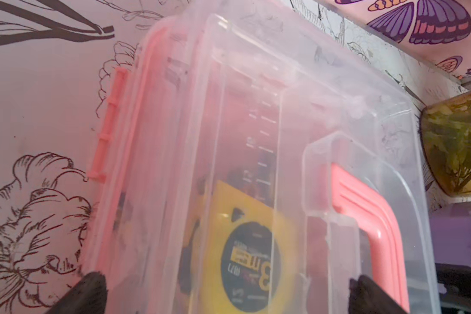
Operator: Please find the distance between the pink handle @ (388, 271) and the gripper's fingertips. [cm] Digits only.
Robot: 7.8
